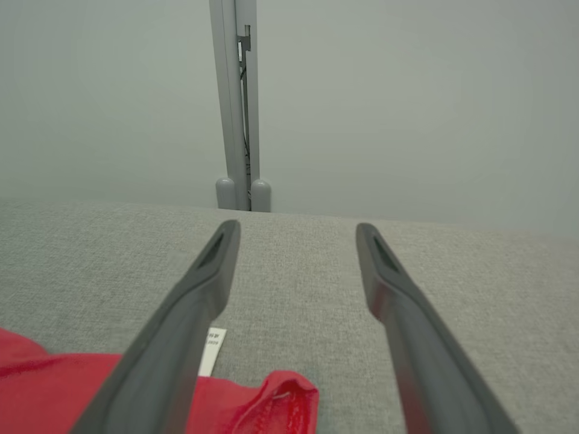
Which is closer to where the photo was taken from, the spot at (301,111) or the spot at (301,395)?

The spot at (301,395)

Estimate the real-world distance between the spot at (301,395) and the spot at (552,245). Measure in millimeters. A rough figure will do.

~290 millimeters

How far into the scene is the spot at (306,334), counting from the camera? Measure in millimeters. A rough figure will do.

~177 millimeters

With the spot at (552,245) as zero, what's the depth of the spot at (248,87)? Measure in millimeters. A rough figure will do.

~200 millimeters

